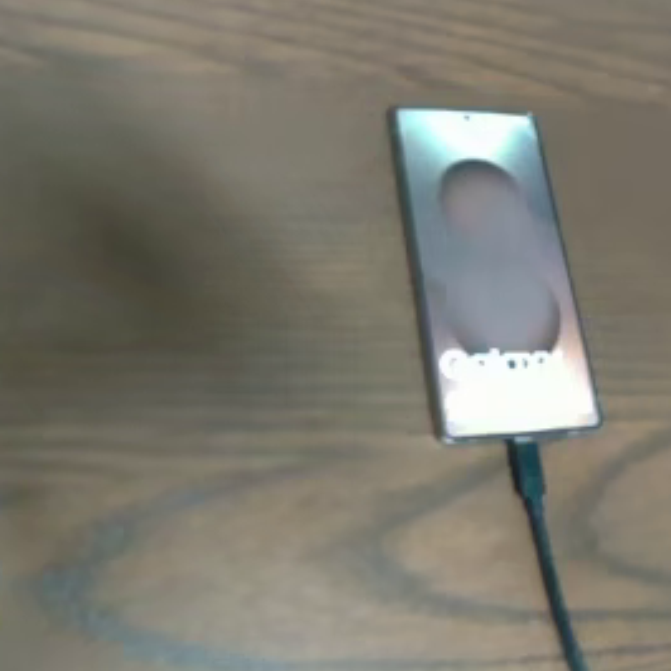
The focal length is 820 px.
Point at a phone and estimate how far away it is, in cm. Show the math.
Location: (498, 309)
Endpoints: (463, 112), (521, 438)
Apparent span = √((521 - 463)² + (438 - 112)²) = 331 px
Real span ≈ 15.9 cm
Depth = focal length × real span / apparent span = 820 × 15.9 / 331 = 39.4 cm
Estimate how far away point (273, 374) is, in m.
0.330
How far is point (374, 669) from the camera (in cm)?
30.1
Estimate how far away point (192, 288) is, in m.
0.332
